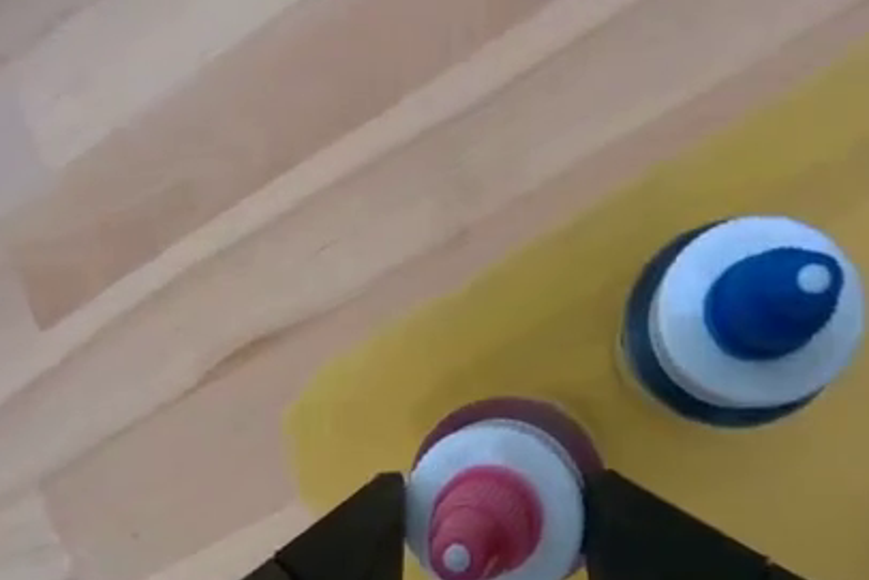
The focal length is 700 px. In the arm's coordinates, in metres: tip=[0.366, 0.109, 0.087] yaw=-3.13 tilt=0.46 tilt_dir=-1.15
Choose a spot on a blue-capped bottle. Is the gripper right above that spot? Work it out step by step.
Blue-capped bottle: pixel (741, 324)
Where the gripper would land: (472, 502)
Offset right in the image ≈ 0.038 m
Offset up in the image ≈ 0.026 m
Image right, in the arm's axes = (cos(yaw), sin(yaw)) = (cos(-3.13), sin(-3.13)) = (-1.000, -0.012)
Image up, in the arm's axes = (-sin(yaw), cos(yaw)) = (0.012, -1.000)
Move = offset right × image right + offset up × image up = 0.038 × (-1.000, -0.012) + 0.026 × (0.012, -1.000) = (-0.038, -0.026) m
New position = tip + move = (0.366, 0.109) + (-0.038, -0.026) = (0.328, 0.083) m
Distance to move = √((-0.038)² + (-0.026)²) = 0.046 m
Lined up (within 0.02 m)? 0.046 ≥ 0.02, so no
